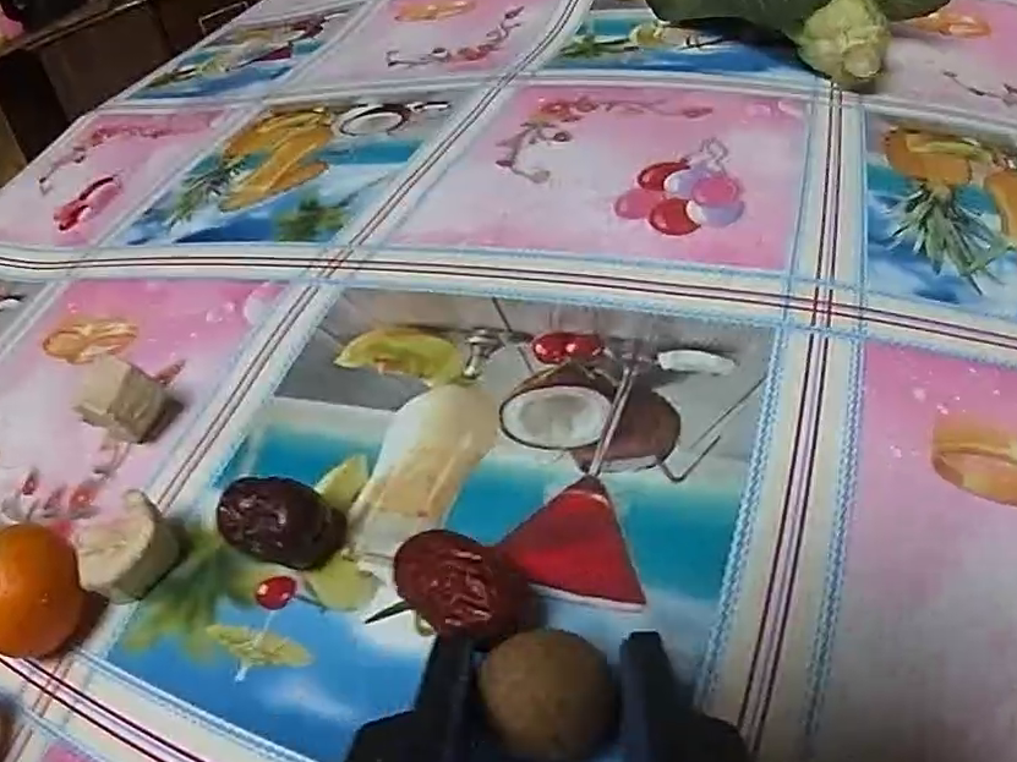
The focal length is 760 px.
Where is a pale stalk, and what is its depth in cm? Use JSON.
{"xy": [847, 36], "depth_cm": 24.7}
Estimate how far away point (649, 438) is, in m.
0.162
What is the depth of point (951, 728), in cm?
11.1
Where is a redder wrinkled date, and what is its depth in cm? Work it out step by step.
Position in the image: (461, 585)
Opposite edges: (393, 564), (536, 615)
Apparent size = sqrt((536 - 393)^2 + (615 - 564)^2) = 152 px
Physical size: about 2.8 cm
Distance = focal length * physical size / apparent size = 760 * 2.8 / 152 = 14.0 cm
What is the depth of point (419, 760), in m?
0.086
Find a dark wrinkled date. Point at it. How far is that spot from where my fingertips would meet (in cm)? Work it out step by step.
Where the fingertips would meet: pixel (546, 680), depth: about 12.9 cm
Dark wrinkled date: pixel (279, 522), depth: about 14.4 cm
Forward = object depth - fingertip depth = 14.4 - 12.9 = 1.5 cm
Right of the fingertips: about -5.3 cm
Down from the fingertips: about -2.6 cm
Total distance = sqrt(forward^2 + right^2 + down^2) = sqrt(1.5^2 + (-5.3)^2 + (-2.6)^2) = 6.1 cm
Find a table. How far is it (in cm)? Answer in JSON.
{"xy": [976, 426], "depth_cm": 15.0}
